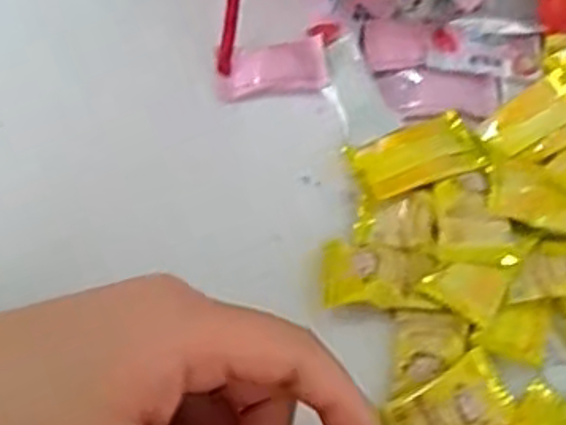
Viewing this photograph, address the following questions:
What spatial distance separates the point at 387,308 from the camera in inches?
15.24

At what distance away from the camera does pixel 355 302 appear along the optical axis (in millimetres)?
384

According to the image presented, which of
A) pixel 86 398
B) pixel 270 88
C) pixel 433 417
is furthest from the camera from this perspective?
pixel 270 88

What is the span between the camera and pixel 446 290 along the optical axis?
1.260ft

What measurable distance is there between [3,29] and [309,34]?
0.490 ft

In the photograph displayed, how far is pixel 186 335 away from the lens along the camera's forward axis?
9.21 inches

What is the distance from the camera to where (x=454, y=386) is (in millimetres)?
373

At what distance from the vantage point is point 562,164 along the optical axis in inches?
15.66

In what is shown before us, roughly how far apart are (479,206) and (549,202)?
3.0 cm

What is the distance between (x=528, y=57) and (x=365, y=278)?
0.134 metres

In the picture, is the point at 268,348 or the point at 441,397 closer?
the point at 268,348

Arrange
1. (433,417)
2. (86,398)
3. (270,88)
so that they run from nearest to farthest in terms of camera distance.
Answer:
(86,398) → (433,417) → (270,88)

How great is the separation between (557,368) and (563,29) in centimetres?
16.2

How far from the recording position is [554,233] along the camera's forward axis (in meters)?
0.395

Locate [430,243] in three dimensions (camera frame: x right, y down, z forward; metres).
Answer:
(0.065, 0.014, 0.395)

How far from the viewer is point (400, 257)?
0.396m

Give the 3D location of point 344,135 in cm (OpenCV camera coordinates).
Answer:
(2.9, -3.6, 41.9)

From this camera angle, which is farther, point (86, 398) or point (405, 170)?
point (405, 170)

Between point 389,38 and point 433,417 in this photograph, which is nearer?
point 433,417

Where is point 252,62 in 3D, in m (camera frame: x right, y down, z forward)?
(-0.014, -0.071, 0.421)

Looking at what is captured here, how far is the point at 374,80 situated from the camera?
0.427 meters

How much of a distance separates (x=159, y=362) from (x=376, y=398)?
6.72 inches

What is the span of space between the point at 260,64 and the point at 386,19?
0.215ft
